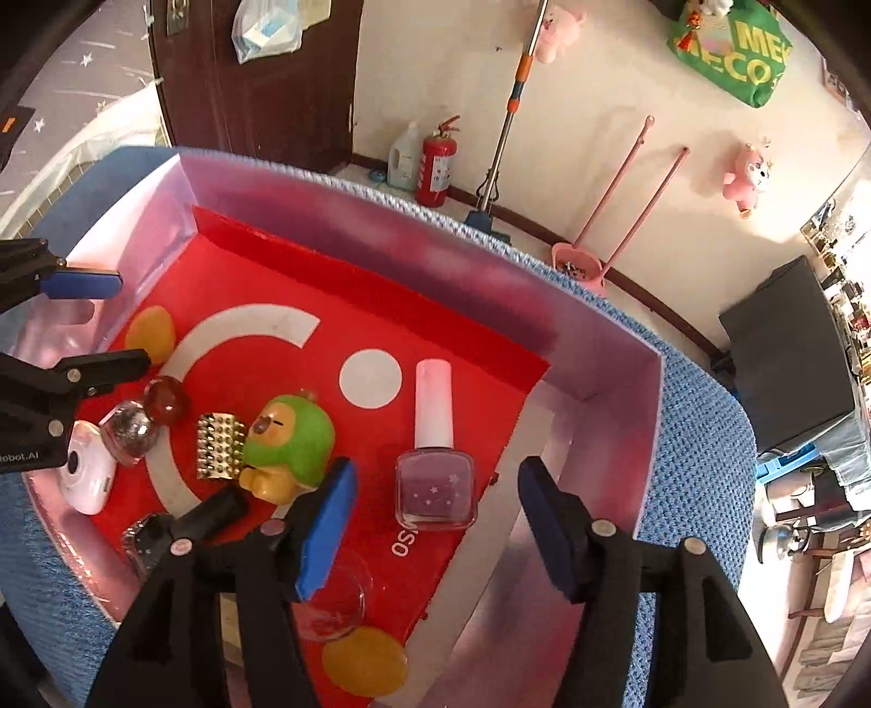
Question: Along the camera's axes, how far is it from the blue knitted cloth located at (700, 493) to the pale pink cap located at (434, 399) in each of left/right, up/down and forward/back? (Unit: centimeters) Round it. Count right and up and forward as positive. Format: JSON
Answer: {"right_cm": -20, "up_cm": 8, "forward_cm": -3}

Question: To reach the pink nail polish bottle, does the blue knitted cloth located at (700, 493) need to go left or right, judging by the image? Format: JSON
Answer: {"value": "left"}

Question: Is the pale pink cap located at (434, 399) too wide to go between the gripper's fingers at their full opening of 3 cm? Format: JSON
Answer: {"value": false}

